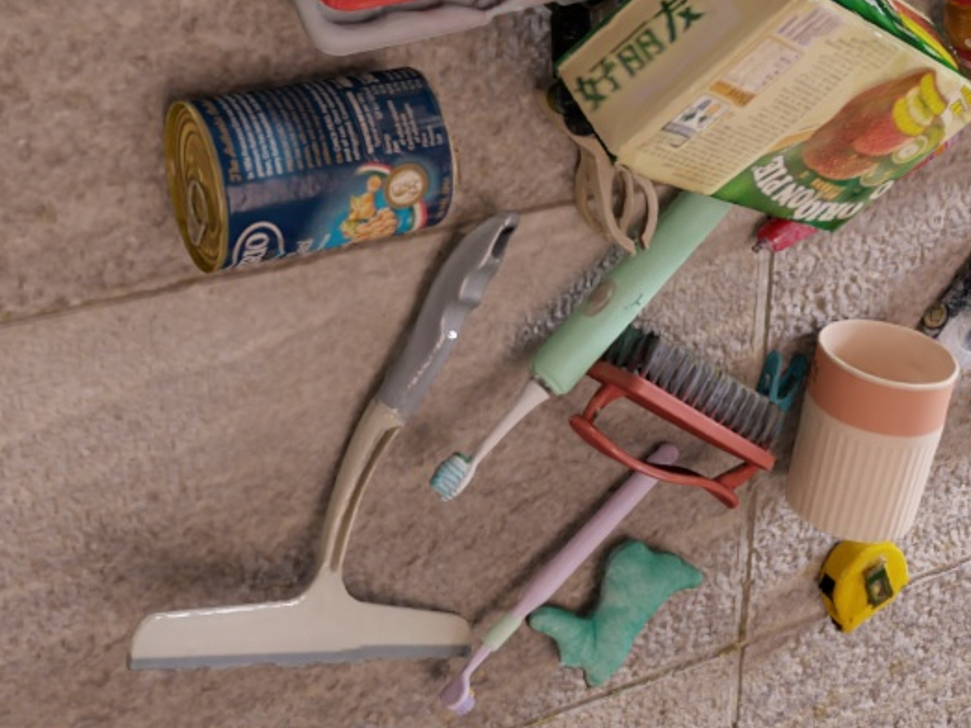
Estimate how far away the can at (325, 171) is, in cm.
75.2
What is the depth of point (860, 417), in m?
0.967
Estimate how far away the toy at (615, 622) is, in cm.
97.9
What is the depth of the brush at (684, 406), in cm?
93.1
